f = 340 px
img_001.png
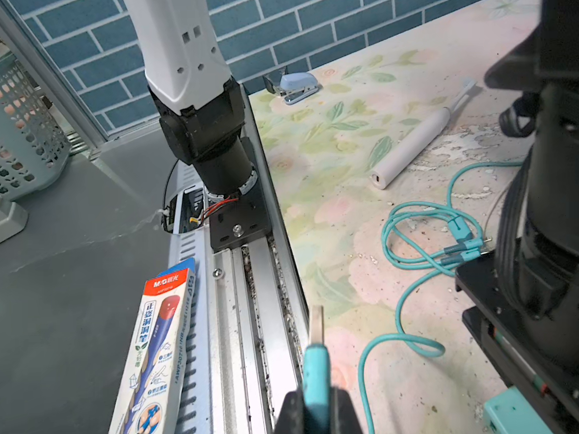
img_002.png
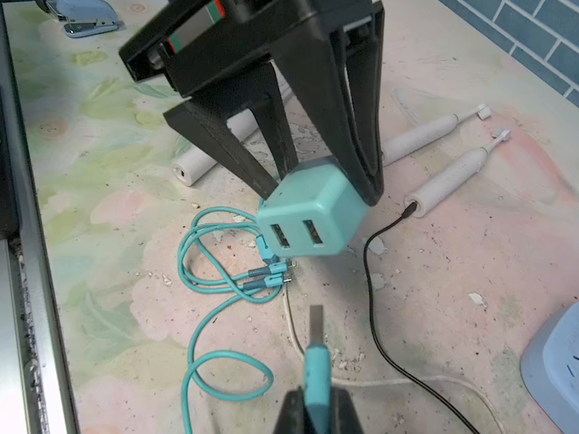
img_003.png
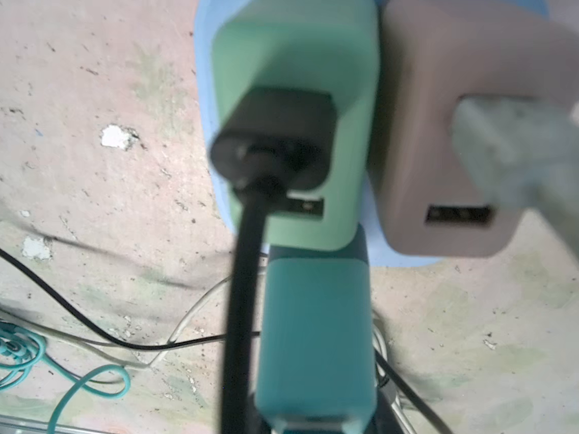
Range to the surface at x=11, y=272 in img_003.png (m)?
about 0.211 m
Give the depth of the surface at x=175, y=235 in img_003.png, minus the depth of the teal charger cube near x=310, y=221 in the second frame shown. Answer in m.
0.028 m
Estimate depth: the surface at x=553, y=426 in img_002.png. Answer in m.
about 0.250 m
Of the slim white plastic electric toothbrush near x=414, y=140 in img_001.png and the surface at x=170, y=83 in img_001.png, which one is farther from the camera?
the slim white plastic electric toothbrush near x=414, y=140 in img_001.png
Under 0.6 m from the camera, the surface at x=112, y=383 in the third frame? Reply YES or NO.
YES
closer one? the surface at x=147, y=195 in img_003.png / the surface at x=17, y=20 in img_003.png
the surface at x=17, y=20 in img_003.png
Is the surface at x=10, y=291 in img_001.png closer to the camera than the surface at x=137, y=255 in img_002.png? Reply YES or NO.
NO
